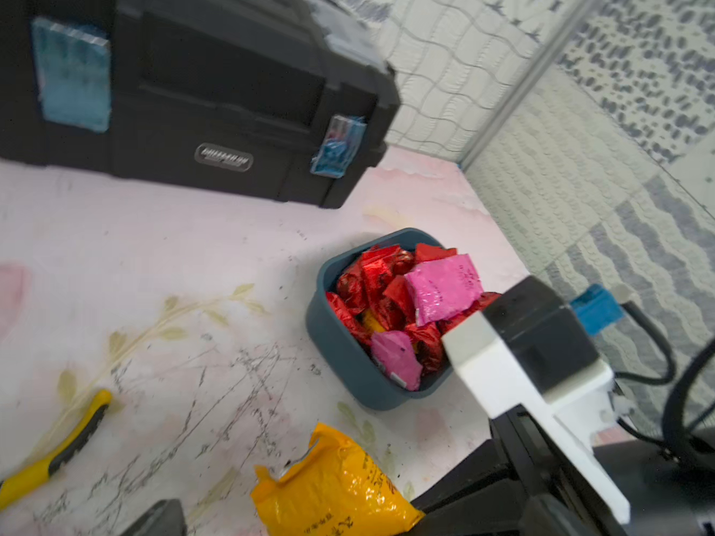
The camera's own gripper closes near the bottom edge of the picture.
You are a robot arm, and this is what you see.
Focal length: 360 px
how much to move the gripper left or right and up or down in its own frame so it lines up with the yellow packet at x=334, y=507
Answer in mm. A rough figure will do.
left: 9 millimeters; down: 63 millimeters
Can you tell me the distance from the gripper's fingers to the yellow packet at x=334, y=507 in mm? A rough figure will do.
approximately 81 millimeters
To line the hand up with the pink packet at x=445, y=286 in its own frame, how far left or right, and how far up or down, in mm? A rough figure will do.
right: 101 millimeters; down: 68 millimeters
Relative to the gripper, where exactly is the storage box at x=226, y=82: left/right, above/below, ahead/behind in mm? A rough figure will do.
left: 119 millimeters; up: 115 millimeters; forward: 334 millimeters
